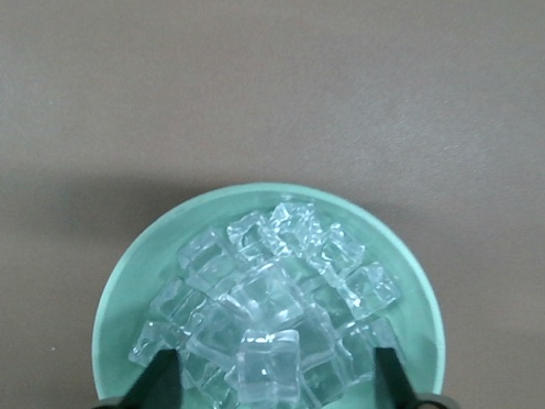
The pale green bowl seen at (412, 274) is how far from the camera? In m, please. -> 0.155
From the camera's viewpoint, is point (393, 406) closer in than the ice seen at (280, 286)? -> Yes
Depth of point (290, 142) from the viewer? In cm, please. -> 20.6
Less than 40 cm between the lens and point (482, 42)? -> Yes
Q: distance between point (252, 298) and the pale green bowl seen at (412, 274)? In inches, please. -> 2.8
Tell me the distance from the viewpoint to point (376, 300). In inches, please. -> 7.1
